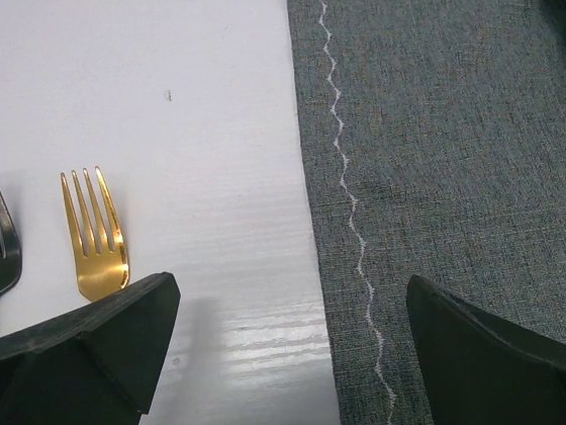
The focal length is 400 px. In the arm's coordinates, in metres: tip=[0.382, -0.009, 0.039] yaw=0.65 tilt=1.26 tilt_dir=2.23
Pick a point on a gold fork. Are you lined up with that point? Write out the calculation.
Gold fork: pixel (101, 261)
Spot straight below the gripper: (293, 297)
Offset right in the image ≈ -0.089 m
Offset up in the image ≈ 0.015 m
Image right, in the arm's axes = (cos(yaw), sin(yaw)) = (cos(0.65), sin(0.65)) = (0.796, 0.605)
Image up, in the arm's axes = (-sin(yaw), cos(yaw)) = (-0.605, 0.796)
Move = offset right × image right + offset up × image up = -0.089 × (0.796, 0.605) + 0.015 × (-0.605, 0.796) = (-0.080, -0.042) m
New position = tip + move = (0.382, -0.009) + (-0.080, -0.042) = (0.302, -0.051) m
Length of the move = √((-0.080)² + (-0.042)²) = 0.090 m
Lined up (within 0.02 m)? 0.090 ≥ 0.02, so no
